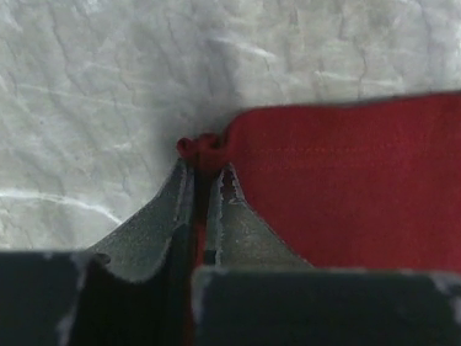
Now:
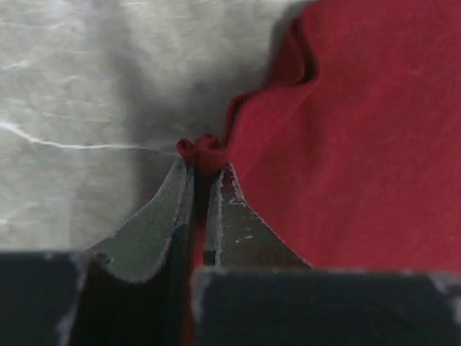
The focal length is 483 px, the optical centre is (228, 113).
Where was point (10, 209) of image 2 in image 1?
hidden
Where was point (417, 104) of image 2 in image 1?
out of view
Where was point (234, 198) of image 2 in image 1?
on the gripper
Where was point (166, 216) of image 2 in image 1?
on the gripper
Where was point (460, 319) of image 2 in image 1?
on the gripper
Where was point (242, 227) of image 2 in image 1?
on the gripper
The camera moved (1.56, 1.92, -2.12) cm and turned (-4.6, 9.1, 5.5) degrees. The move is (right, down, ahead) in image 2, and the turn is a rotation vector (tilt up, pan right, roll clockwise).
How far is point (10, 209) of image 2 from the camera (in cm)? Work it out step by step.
Match in image 1: hidden, so can't triangulate
Depth ≈ 18.7 cm
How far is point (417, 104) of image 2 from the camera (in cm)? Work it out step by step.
Match in image 1: out of view, so can't triangulate
Depth ≈ 21.4 cm
